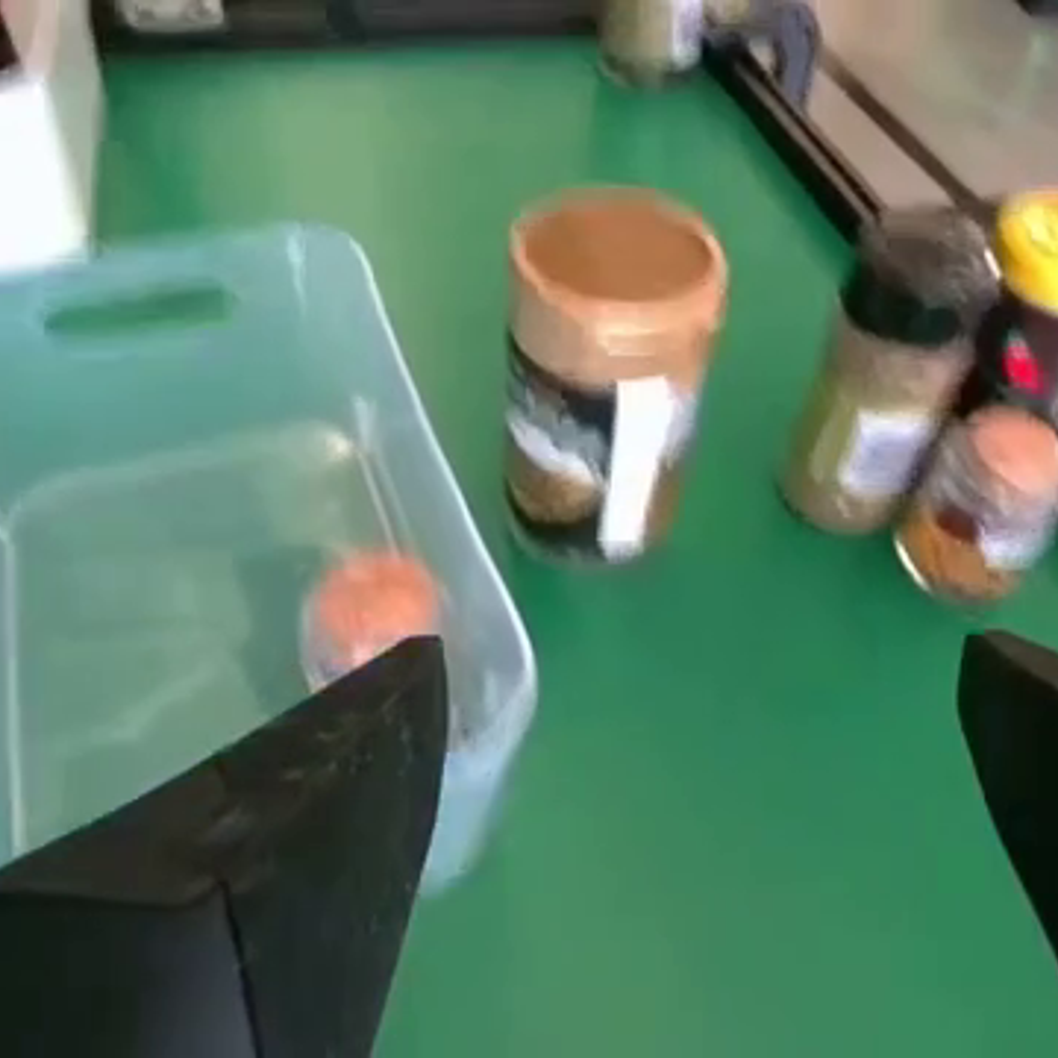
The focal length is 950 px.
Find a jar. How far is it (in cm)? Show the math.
Position in the image: (991, 504)
Edges: (941, 595), (1036, 419)
Size in pixels = √((1036 - 941)² + (595 - 419)²) = 200 px
Real size ≈ 6.8 cm
Distance = focal length · real size / size in pixels = 950 · 6.8 / 200 = 32.3 cm
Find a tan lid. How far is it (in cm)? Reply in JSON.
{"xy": [1015, 442], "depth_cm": 30.6}
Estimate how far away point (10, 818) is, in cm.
25.7
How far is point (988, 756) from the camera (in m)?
0.099
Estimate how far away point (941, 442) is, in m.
0.326
